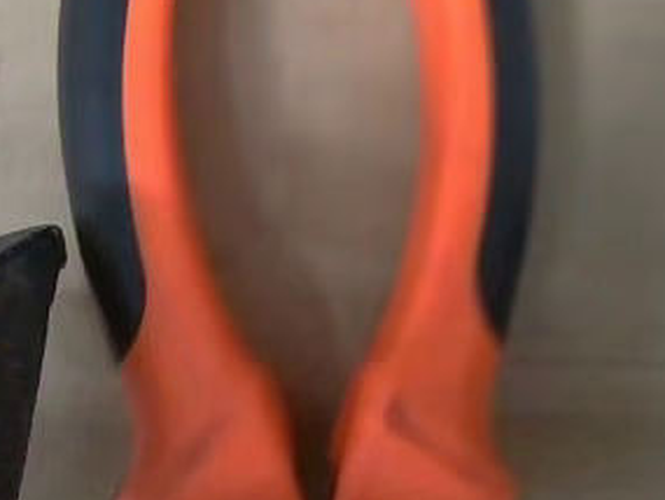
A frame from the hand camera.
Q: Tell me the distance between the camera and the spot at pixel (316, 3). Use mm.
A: 116 mm.
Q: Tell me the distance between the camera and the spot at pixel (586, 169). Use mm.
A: 119 mm.
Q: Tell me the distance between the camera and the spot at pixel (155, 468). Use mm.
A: 101 mm.
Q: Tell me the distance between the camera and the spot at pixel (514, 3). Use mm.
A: 106 mm.
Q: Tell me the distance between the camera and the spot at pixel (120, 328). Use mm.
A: 102 mm.
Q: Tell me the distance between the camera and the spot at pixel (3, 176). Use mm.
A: 115 mm.
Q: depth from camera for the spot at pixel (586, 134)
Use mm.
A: 119 mm.
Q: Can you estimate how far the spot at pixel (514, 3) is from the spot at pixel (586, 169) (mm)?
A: 25 mm.
